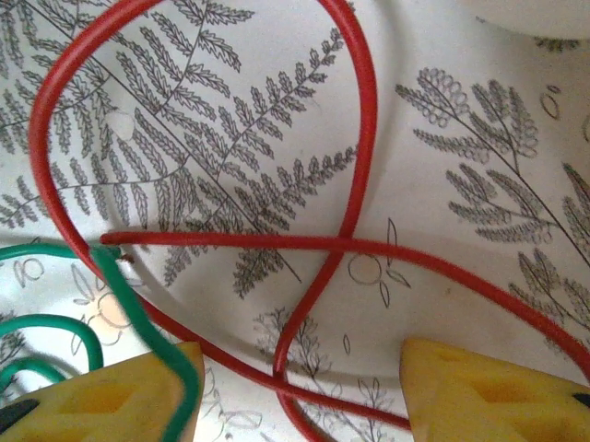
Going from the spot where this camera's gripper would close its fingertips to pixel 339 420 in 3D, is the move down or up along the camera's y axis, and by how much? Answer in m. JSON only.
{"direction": "down", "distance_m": 0.020}

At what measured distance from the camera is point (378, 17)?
0.075m

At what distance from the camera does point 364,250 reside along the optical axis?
0.085 meters

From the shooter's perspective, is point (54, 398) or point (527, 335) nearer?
point (54, 398)

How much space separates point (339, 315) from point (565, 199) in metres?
0.059

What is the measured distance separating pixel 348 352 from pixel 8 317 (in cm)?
9.4

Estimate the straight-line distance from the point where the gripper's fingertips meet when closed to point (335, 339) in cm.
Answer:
1.0

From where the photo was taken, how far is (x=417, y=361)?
0.082 metres

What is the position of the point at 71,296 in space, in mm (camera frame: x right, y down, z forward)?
(-61, 21, 96)

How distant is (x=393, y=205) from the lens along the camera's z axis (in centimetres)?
8.4

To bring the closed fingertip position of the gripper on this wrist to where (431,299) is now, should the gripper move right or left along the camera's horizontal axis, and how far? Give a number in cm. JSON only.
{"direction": "right", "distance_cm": 3.2}

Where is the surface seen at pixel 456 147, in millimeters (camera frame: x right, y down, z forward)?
(36, -16, 80)

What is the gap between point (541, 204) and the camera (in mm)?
82

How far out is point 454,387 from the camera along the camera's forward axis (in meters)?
0.066

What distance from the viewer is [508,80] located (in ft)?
0.249

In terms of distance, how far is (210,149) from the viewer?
8.4cm

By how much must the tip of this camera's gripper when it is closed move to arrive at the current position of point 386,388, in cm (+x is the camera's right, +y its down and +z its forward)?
(2.3, 0.9, 0.3)

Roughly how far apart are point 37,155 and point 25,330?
0.053 meters

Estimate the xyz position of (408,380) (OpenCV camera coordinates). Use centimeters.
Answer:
(2.7, 3.9, 8.7)

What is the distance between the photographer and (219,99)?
8.1 cm

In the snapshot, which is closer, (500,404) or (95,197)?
(500,404)

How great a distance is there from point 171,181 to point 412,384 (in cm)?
7.5

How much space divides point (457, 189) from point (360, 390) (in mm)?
59

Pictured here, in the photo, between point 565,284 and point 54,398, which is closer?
point 54,398
